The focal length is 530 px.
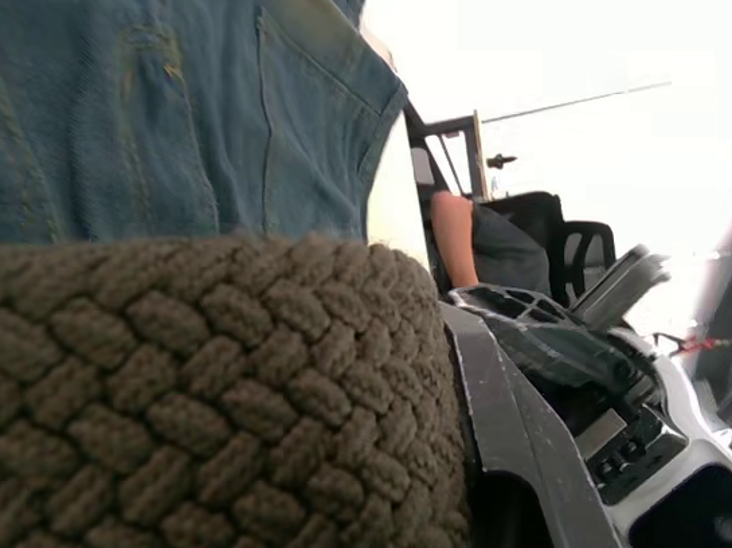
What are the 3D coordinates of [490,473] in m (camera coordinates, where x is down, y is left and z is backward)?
(0.023, -0.014, -0.060)

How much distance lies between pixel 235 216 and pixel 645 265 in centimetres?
15.3

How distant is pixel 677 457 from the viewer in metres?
0.155

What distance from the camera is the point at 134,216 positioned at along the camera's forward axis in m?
0.167

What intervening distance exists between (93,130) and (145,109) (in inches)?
1.02

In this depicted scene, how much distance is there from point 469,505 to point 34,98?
0.149 meters

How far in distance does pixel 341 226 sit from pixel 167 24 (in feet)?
0.597

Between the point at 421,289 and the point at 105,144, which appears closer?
the point at 421,289

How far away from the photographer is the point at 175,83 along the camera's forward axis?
19.6cm

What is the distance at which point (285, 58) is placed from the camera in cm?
30.6

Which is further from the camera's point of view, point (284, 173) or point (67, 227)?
point (284, 173)

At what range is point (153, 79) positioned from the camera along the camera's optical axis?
18.5cm

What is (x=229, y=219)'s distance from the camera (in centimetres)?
21.3

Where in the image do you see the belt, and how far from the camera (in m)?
[184,410], 0.051 m

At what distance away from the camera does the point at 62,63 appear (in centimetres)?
15.1

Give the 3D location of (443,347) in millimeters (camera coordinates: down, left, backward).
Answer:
(9, -10, -66)

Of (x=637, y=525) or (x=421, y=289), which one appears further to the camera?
(x=637, y=525)

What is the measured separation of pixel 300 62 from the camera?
0.325 m
